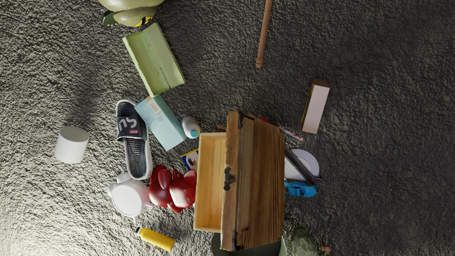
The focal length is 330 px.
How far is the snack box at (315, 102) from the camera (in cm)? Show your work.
Opposite edges: (322, 79), (308, 132)
Actual size parallel to the image plane ≈ 14.6 cm
Size in pixels = √((322 - 308)² + (132 - 79)²) = 55 px
Distance = focal length × actual size / size in pixels = 330 × 14.6 / 55 = 87.6 cm
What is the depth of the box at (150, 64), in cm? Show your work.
Opposite edges: (138, 31), (167, 90)
Actual size parallel to the image plane ≈ 18.5 cm
Size in pixels = √((167 - 138)² + (90 - 31)²) = 66 px
Distance = focal length × actual size / size in pixels = 330 × 18.5 / 66 = 92.5 cm
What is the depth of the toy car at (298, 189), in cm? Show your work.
Opposite edges: (284, 186), (316, 191)
Actual size parallel to the image plane ≈ 9.9 cm
Size in pixels = √((316 - 284)² + (191 - 186)²) = 32 px
Distance = focal length × actual size / size in pixels = 330 × 9.9 / 32 = 102.1 cm
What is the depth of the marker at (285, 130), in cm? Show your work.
Opposite edges: (260, 117), (304, 140)
Actual size parallel to the image plane ≈ 14.6 cm
Size in pixels = √((304 - 260)² + (140 - 117)²) = 50 px
Distance = focal length × actual size / size in pixels = 330 × 14.6 / 50 = 96.4 cm
